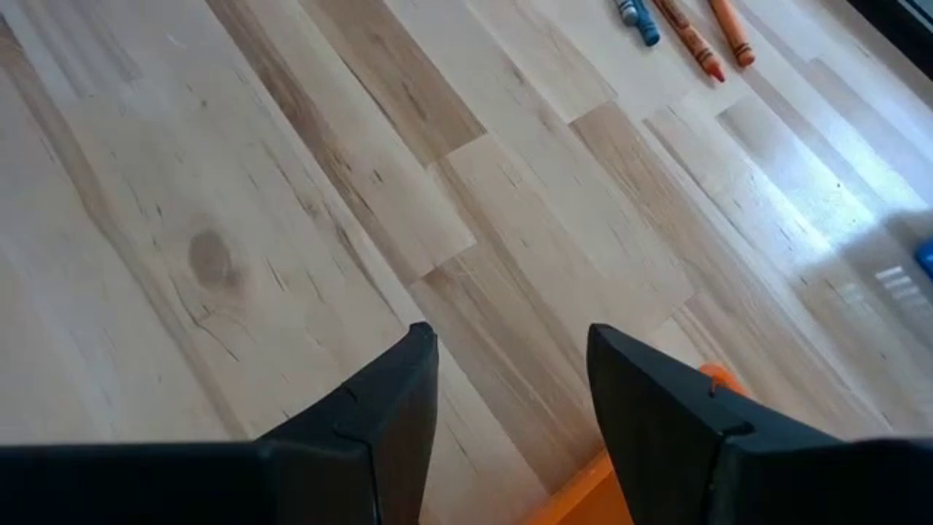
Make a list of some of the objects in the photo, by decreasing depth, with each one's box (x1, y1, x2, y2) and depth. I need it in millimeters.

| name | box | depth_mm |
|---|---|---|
| orange crayon | [710, 0, 755, 67] | 317 |
| orange crayon | [655, 0, 725, 82] | 307 |
| blue crayon | [633, 0, 660, 47] | 304 |

